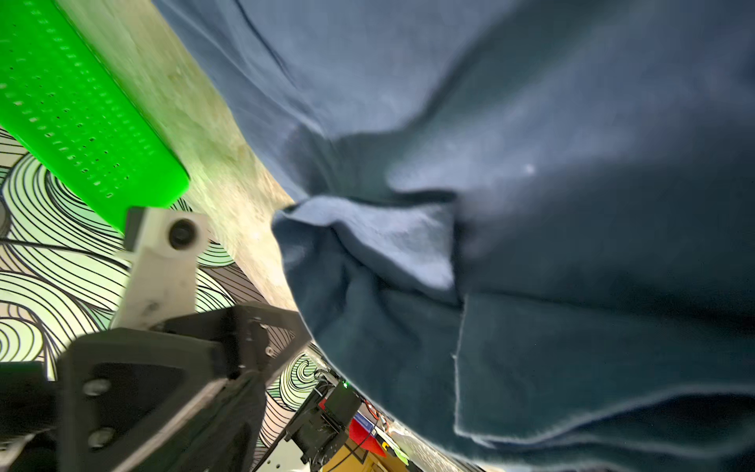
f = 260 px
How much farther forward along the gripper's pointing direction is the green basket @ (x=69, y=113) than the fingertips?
0.225 m

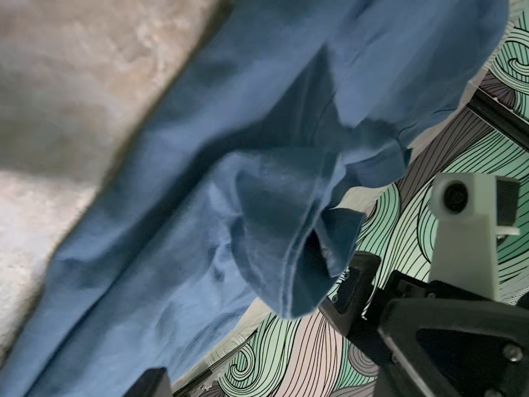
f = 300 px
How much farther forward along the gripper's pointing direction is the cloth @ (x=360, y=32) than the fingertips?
0.062 m

